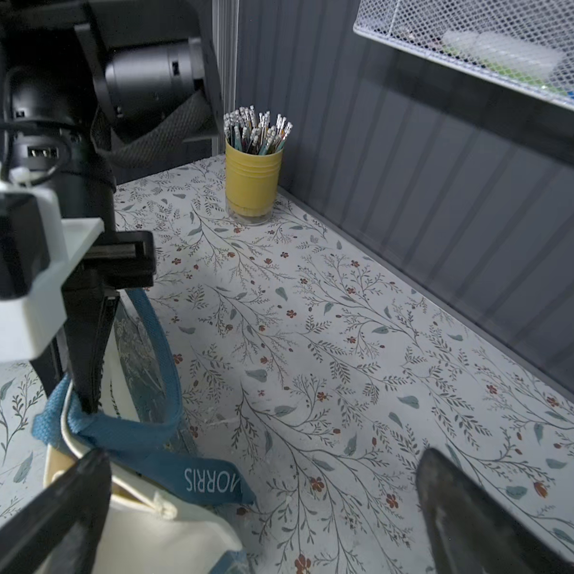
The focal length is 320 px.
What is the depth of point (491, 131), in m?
0.489
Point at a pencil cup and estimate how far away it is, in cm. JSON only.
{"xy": [250, 170], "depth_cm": 60.7}
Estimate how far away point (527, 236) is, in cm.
50.5
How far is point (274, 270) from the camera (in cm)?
61.8
